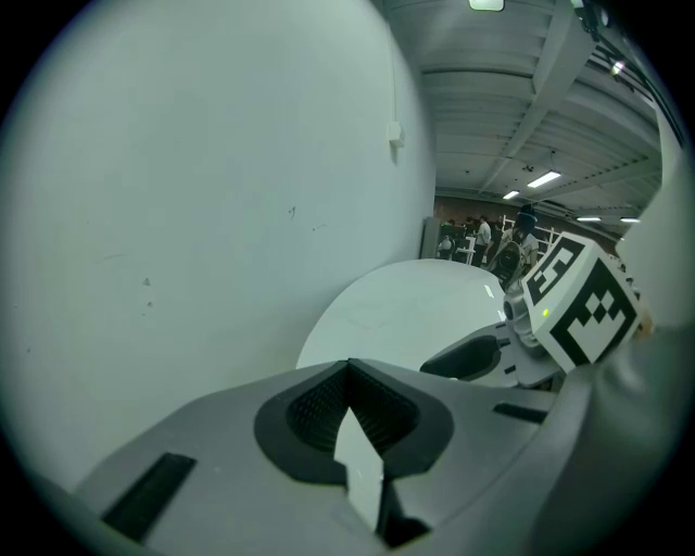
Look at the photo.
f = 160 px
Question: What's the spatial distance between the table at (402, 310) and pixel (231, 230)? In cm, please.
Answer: 37.7 centimetres.

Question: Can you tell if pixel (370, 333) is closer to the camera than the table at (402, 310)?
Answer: Yep.

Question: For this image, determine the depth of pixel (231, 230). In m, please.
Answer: 0.205 metres.

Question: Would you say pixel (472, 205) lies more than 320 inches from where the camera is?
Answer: Nope.

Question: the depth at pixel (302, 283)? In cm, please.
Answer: 35.0 centimetres.

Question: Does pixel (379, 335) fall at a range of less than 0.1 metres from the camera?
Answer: Nope.

